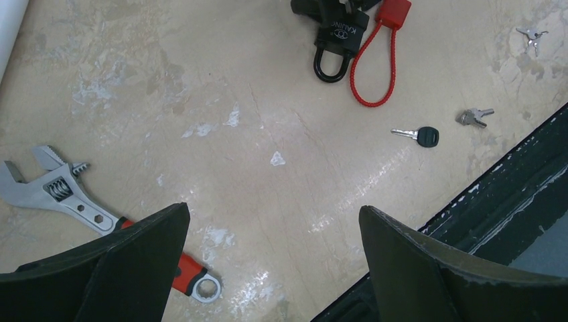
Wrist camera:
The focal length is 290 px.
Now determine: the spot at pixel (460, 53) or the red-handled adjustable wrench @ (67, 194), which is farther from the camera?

I think the spot at pixel (460, 53).

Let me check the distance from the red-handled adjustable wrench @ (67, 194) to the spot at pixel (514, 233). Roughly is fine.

I'd say 54 cm.

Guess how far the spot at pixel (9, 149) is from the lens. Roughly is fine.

30 cm or so.

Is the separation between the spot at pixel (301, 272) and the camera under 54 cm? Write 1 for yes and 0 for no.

1

